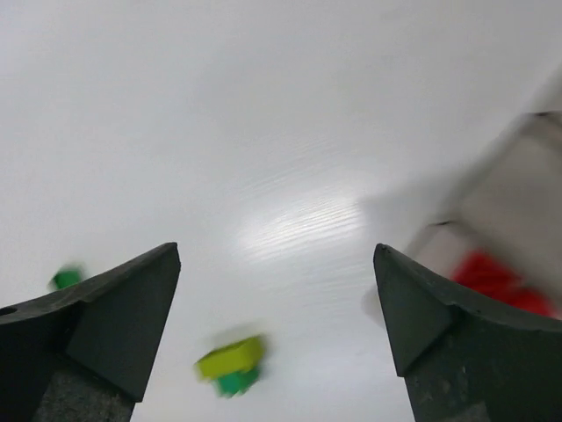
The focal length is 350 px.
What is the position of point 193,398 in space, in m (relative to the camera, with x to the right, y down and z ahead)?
(-0.107, 0.214, 0.384)

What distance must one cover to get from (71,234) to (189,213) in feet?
0.660

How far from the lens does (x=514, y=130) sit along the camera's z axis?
242 millimetres

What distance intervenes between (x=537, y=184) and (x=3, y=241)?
0.673 m

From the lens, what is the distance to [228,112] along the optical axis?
338 mm

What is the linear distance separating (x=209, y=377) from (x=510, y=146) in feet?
1.069

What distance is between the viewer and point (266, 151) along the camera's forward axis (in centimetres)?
32.4

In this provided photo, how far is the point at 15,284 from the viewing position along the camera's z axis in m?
0.514

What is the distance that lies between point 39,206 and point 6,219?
88 millimetres

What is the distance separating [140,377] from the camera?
0.113 metres

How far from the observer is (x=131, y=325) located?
10.6 centimetres

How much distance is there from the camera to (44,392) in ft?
0.231

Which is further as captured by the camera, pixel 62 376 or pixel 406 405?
pixel 406 405

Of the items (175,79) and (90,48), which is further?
(90,48)

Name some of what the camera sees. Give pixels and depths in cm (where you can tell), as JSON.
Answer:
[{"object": "yellow-green brick", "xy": [230, 358], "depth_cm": 32.4}, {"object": "clear three-compartment tray", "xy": [518, 176]}]

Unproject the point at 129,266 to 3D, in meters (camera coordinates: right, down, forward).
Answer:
(-0.052, 0.019, 0.113)

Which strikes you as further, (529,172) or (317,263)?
(317,263)

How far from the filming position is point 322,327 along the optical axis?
313 mm
